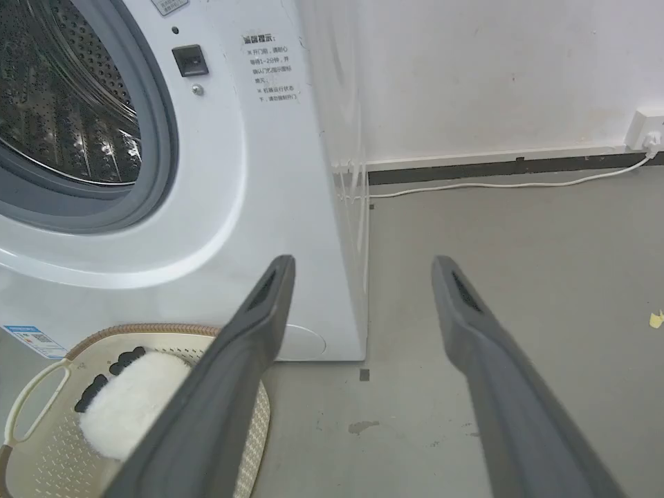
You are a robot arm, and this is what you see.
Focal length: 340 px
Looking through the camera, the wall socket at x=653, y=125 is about 760 mm away.
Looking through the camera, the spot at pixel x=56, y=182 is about 486 mm away.
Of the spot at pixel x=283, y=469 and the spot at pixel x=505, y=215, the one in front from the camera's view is the spot at pixel x=283, y=469.
